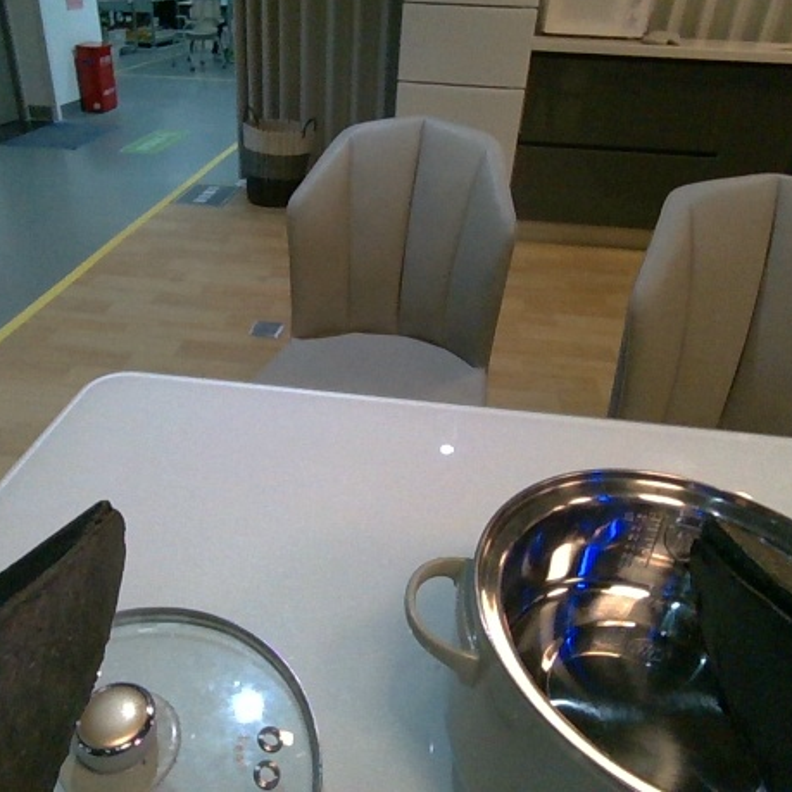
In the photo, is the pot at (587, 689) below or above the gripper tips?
below

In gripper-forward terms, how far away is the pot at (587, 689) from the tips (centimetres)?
19.9cm

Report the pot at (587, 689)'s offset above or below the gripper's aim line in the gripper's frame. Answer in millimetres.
308mm down

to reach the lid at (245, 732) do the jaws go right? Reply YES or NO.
NO

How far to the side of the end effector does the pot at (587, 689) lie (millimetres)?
145mm right

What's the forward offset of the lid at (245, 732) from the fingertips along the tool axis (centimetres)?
19.3cm

